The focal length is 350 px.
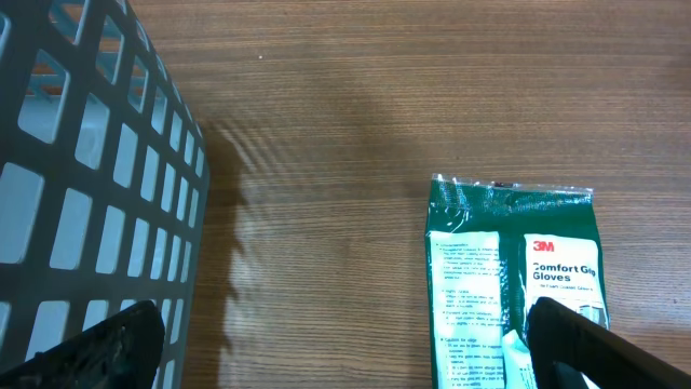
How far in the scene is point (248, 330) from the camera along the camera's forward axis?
26.5cm

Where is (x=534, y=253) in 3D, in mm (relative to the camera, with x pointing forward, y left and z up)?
(265, -143, -44)

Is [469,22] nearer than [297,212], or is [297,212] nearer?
[297,212]

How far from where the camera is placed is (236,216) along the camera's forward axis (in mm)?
291

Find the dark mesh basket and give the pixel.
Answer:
(75, 185)

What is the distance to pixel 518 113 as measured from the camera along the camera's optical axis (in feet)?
1.04

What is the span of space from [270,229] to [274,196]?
29mm

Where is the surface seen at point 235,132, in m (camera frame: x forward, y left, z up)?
(0.314, 0.099, 0.056)

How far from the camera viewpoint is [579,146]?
306 mm

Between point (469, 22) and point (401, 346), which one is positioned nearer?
point (401, 346)

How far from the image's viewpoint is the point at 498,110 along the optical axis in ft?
1.04

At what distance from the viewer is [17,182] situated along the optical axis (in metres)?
0.25

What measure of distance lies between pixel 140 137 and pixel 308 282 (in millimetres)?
160

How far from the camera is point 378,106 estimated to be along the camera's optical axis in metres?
0.32

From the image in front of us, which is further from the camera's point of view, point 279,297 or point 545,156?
point 545,156

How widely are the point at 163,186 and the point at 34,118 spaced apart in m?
0.17

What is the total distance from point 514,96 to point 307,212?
217mm

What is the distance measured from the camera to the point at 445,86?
32.4cm
